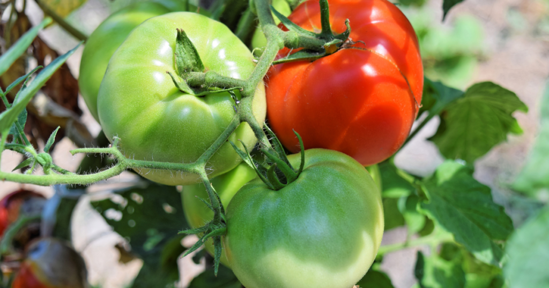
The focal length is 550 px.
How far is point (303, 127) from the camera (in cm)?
25.8
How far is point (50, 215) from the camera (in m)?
0.405
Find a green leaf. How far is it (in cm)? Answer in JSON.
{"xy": [467, 211], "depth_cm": 32.1}
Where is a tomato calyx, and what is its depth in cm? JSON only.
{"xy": [274, 162], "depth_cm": 22.1}
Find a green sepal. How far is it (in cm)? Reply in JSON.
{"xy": [301, 57], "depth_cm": 25.5}
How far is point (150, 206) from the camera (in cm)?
41.8
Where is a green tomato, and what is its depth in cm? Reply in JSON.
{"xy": [169, 107], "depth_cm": 23.6}
